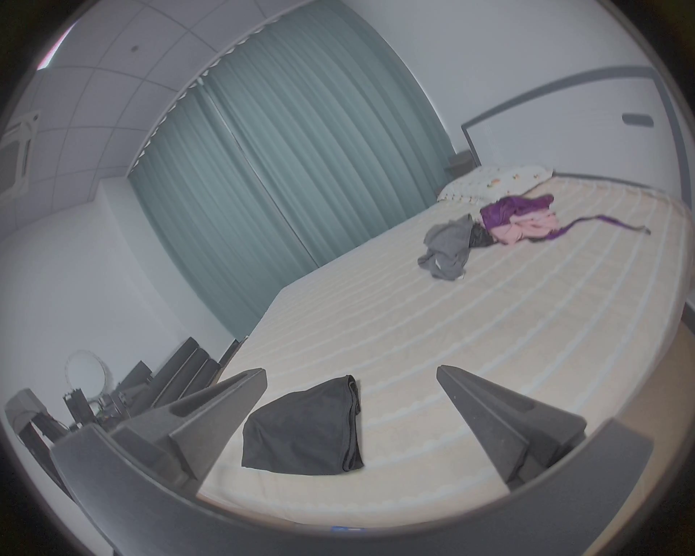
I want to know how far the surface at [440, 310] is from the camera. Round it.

Somewhere near 18 inches.

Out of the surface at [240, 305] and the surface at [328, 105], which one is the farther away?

The farther one is the surface at [240, 305].

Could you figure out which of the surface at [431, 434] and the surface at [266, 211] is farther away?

The surface at [266, 211] is deeper.

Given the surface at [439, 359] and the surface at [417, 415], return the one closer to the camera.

It's the surface at [417, 415].

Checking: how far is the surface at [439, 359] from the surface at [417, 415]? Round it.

Around 5 inches, point to point.

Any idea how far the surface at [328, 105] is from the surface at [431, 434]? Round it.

About 80 inches apart.

